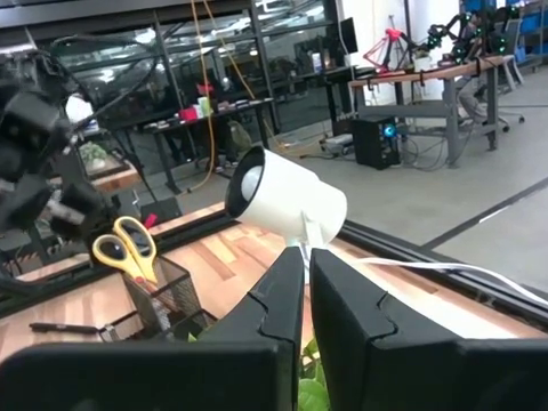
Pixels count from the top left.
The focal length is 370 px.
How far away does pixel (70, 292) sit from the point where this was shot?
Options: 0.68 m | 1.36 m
0.68 m

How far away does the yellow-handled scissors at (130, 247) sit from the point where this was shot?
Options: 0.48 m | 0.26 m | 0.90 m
0.48 m

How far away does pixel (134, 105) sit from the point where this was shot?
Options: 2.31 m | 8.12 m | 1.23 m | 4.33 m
4.33 m

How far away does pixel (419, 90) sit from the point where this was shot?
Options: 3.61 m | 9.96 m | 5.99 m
3.61 m

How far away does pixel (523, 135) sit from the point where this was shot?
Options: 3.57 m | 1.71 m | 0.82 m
3.57 m

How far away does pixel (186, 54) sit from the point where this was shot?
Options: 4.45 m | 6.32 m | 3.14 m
4.45 m

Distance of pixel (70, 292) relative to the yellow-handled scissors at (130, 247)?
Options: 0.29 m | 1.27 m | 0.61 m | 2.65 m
0.29 m

